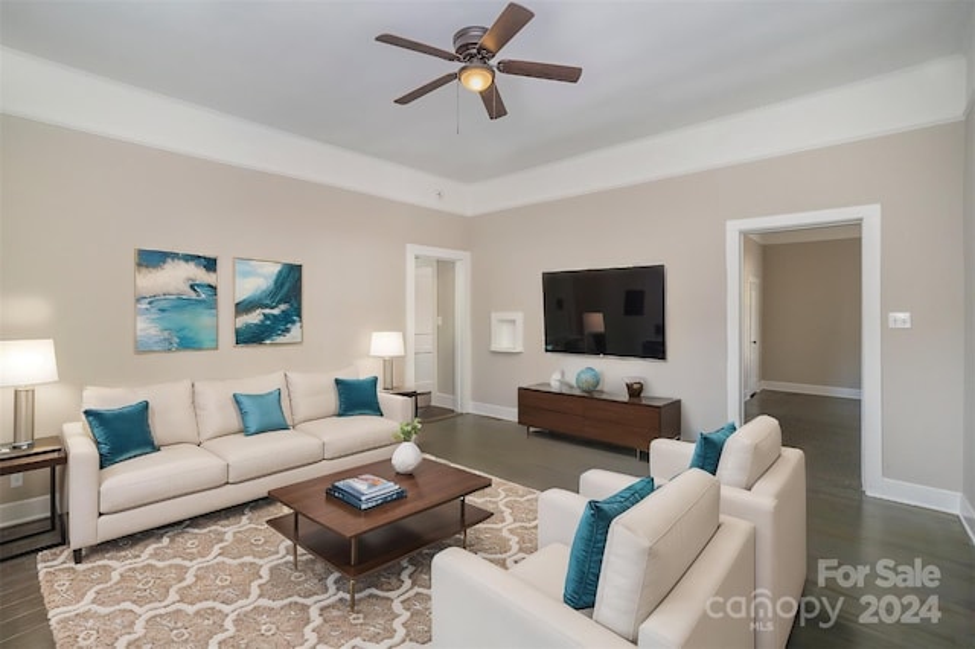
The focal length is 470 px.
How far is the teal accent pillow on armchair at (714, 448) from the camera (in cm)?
220.5
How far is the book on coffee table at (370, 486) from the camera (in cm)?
266.1
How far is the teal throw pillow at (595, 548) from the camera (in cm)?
138.7
